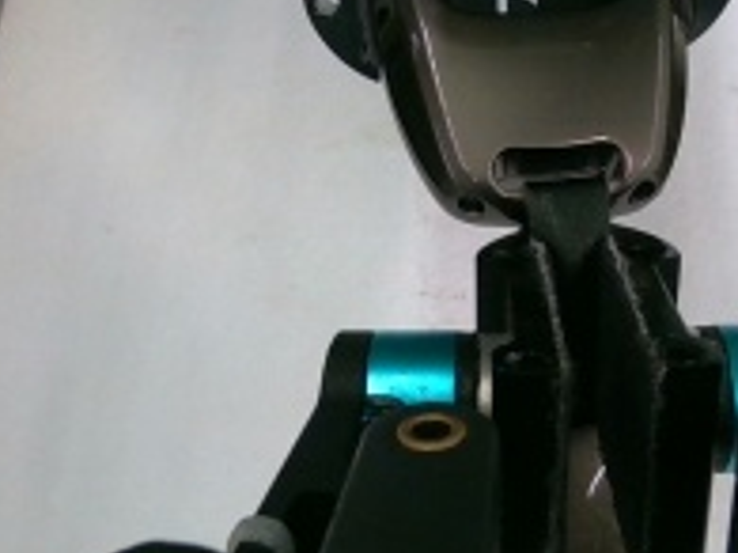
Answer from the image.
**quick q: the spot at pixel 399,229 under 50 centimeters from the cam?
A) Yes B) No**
A

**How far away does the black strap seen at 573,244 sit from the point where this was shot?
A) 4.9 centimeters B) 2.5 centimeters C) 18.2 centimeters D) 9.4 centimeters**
D

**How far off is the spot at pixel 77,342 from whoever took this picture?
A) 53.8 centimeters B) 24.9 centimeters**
B

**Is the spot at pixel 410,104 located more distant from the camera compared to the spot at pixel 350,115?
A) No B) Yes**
A

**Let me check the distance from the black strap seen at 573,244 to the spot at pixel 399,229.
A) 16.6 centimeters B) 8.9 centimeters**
A

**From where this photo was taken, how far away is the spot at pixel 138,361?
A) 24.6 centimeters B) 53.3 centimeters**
A

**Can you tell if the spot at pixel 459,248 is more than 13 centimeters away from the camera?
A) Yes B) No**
A

